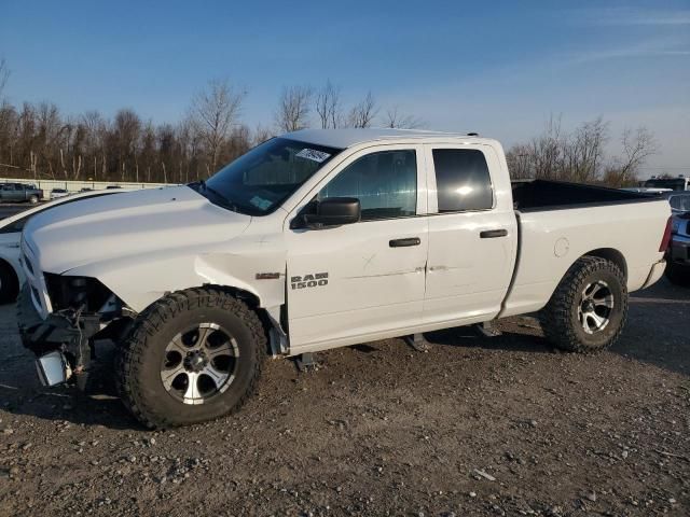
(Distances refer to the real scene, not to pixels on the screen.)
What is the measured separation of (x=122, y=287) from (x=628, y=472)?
322cm

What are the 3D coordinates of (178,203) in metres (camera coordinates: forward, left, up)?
(4.01, 1.26, 0.42)

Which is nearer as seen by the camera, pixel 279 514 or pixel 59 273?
pixel 279 514

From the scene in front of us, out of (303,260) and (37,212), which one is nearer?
(303,260)

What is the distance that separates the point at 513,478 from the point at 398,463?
663 millimetres

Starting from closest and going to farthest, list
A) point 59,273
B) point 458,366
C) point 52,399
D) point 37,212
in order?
point 59,273
point 52,399
point 458,366
point 37,212

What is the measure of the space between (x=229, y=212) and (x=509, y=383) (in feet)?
8.79

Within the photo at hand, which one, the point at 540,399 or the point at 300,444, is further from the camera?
the point at 540,399

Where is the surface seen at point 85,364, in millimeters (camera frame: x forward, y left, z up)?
(3270, 1595, -653)

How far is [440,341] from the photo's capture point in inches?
211

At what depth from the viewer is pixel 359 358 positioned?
192 inches

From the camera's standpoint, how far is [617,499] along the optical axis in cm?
288

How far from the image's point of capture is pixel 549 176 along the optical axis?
26406mm

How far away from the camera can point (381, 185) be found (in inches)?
160

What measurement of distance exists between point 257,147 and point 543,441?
3427 mm

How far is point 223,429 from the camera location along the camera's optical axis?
3500mm

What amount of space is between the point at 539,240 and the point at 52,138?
71.0 m

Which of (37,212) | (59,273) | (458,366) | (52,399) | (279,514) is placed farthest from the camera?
(37,212)

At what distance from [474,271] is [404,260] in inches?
28.5

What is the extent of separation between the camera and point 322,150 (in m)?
4.16

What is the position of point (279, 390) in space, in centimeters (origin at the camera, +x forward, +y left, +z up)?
(416, 51, -103)

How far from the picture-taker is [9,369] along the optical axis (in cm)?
435

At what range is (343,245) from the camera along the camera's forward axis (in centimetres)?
377
